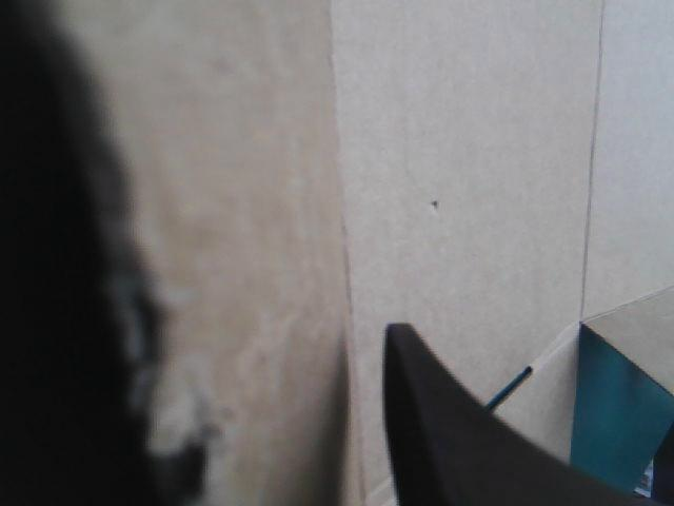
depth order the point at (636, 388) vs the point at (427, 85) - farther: The point at (636, 388)
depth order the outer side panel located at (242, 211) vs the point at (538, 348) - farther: The point at (538, 348)
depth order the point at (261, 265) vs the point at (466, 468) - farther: The point at (261, 265)
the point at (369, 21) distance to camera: 125 mm
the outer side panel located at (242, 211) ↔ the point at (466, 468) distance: 65 mm
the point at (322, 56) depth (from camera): 115 mm
